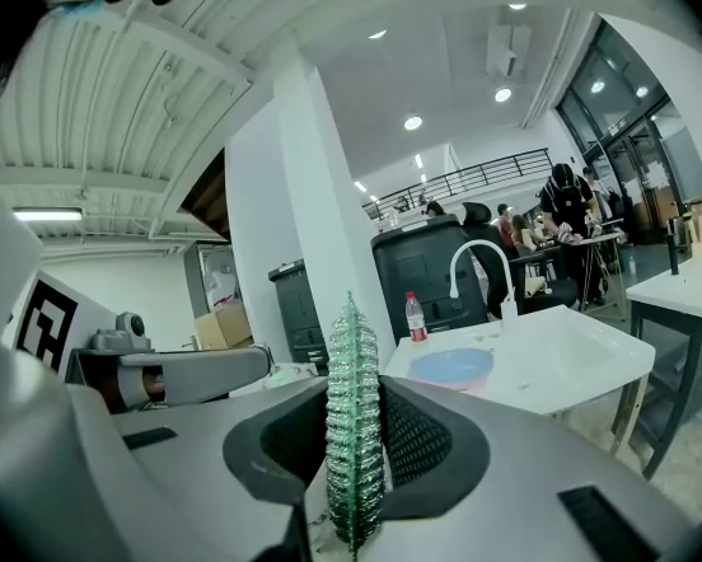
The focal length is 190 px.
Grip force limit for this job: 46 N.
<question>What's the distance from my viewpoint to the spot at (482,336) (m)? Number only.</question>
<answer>0.62</answer>
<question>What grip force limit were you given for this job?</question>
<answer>46 N</answer>
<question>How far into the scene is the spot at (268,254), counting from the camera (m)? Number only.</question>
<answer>1.47</answer>
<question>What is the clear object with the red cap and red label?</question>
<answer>A plastic bottle</answer>
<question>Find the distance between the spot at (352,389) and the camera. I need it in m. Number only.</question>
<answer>0.07</answer>
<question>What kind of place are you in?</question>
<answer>You are in a large indoor workspace with white walls and a railed upper level.</answer>
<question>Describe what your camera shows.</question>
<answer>A shiny green ridged object stands between the gripper's jaws, with a white sink, a bottle, dark bins and people at a table in the background.</answer>
